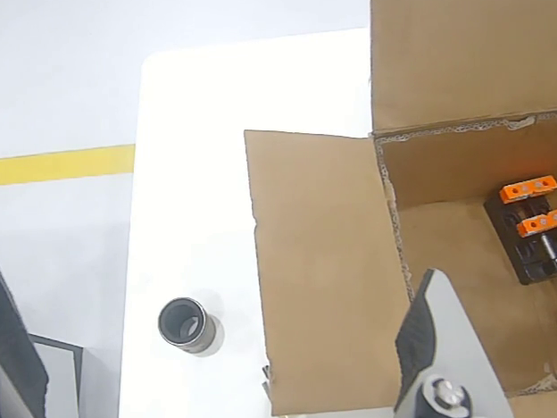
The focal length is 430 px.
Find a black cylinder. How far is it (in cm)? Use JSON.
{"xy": [187, 326], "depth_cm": 44.8}
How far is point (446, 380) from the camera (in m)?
0.088
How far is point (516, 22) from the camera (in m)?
0.331
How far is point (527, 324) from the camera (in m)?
0.460
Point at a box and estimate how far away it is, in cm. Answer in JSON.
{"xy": [537, 53], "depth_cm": 34.2}
